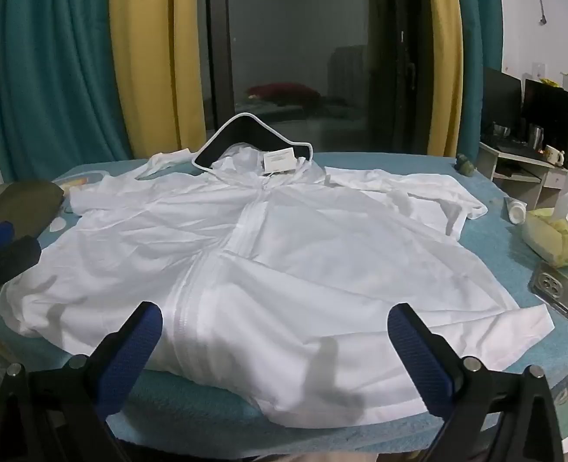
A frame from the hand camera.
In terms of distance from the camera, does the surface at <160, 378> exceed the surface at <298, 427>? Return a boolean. true
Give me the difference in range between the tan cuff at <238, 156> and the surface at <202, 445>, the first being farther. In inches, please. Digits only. no tan cuff visible
